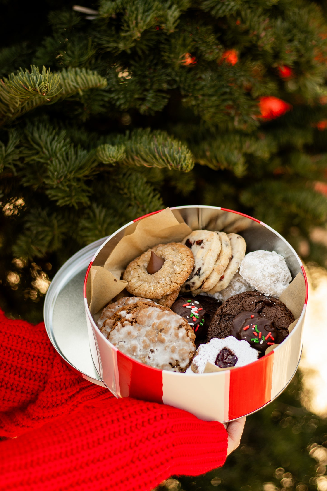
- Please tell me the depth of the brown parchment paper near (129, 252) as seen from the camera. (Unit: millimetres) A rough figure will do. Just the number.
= 583
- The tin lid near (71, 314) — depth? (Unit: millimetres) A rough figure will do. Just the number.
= 566
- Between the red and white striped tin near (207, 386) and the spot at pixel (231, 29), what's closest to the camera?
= red and white striped tin near (207, 386)
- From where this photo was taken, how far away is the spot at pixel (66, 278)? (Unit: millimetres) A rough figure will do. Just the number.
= 588
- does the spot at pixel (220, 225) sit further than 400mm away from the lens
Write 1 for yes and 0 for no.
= 1
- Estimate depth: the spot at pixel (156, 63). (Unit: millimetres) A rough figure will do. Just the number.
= 543
